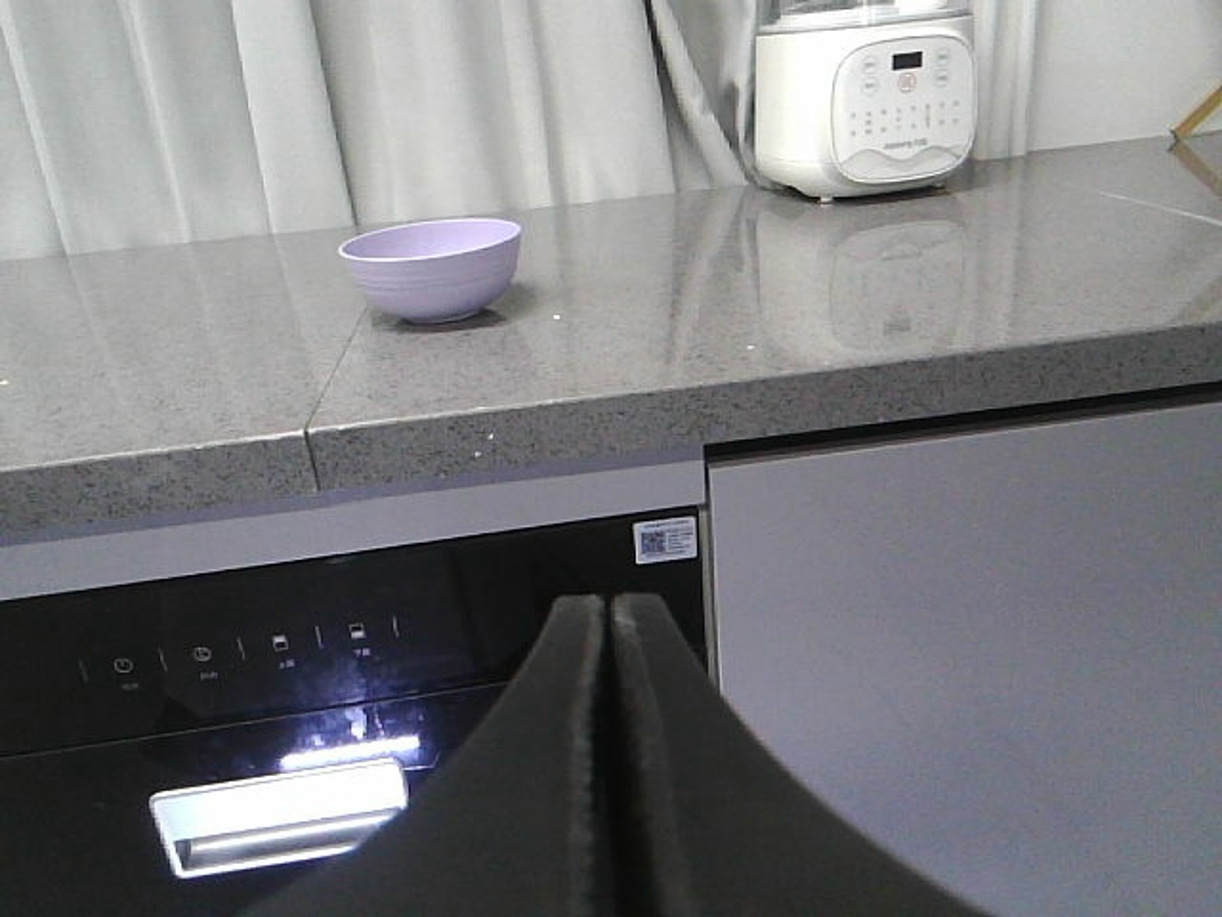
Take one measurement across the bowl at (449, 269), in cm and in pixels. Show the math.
Physical size: about 11.5 cm
Opposite edges: (355, 281), (516, 261)
Size in pixels = sqrt((516 - 355)^2 + (281 - 261)^2) = 162 px
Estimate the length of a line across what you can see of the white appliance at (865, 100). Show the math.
Physical size: about 22.0 cm
Opposite edges: (757, 100), (974, 100)
Size in pixels = 974 - 757 = 217 px
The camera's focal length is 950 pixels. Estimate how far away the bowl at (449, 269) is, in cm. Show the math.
Depth = focal length * physical size / size in pixels = 950 * 11.5 / 162 = 67.4 cm
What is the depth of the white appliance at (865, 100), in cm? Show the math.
Depth = focal length * physical size / size in pixels = 950 * 22.0 / 217 = 96.3 cm
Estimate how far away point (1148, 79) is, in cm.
115.7
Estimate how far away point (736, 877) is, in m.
0.063
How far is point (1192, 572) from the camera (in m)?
0.654
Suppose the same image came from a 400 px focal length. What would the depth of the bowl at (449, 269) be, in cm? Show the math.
Depth = focal length * physical size / size in pixels = 400 * 11.5 / 162 = 28.4 cm
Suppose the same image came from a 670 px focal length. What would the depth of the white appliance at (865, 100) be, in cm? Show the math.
Depth = focal length * physical size / size in pixels = 670 * 22.0 / 217 = 67.9 cm
